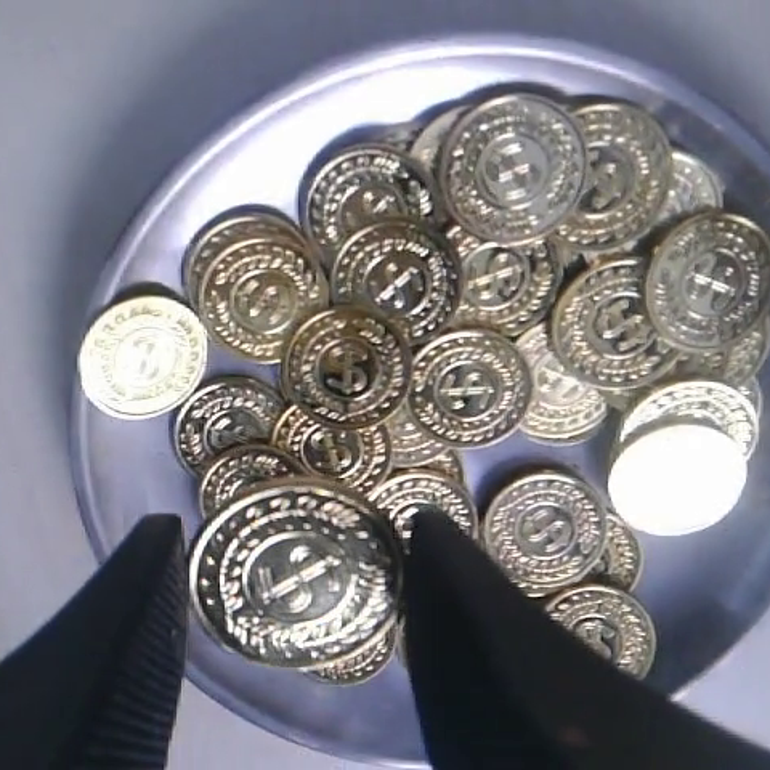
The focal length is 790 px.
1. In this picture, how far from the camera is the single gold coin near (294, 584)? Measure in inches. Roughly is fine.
~5 inches
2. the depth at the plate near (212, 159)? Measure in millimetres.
~186 millimetres
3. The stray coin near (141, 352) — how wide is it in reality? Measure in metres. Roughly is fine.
~0.03 metres
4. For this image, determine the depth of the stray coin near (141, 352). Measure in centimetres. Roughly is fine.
~20 centimetres
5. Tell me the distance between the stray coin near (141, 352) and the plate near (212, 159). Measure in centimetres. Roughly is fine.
~5 centimetres
